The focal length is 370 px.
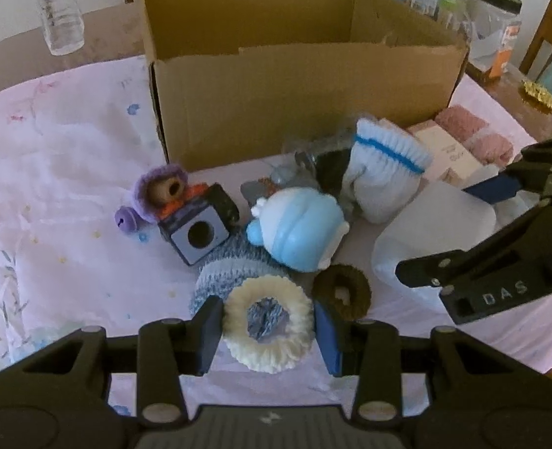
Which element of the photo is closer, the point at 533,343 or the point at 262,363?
the point at 262,363

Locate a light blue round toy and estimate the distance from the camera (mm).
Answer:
[299, 226], 190 mm

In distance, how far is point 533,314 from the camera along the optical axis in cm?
23.3

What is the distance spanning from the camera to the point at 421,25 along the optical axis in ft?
1.110

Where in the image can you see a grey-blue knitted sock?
(225,281)

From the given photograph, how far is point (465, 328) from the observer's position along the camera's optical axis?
0.745ft

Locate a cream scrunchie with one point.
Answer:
(269, 325)

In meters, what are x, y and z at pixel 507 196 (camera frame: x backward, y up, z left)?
(-0.226, 0.019, -0.167)

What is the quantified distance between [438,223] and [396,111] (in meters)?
0.143

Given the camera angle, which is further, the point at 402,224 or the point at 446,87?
the point at 446,87

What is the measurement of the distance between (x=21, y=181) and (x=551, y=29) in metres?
1.372

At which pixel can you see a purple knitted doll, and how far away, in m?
(161,192), 0.247 m

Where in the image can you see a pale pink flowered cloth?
[3, 192]

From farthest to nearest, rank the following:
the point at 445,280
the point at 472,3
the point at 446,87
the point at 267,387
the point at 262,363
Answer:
the point at 472,3 → the point at 446,87 → the point at 267,387 → the point at 445,280 → the point at 262,363

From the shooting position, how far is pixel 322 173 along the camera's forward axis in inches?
10.78

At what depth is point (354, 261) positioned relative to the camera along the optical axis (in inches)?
10.17

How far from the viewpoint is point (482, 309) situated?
150 millimetres

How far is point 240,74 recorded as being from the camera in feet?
0.796

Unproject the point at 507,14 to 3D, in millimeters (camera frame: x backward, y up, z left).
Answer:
(-388, 301, -339)

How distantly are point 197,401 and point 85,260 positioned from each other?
131 mm

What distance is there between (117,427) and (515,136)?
1.605 feet

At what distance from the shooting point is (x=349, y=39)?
1.570ft

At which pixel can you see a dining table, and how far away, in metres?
(28, 49), 0.480 metres
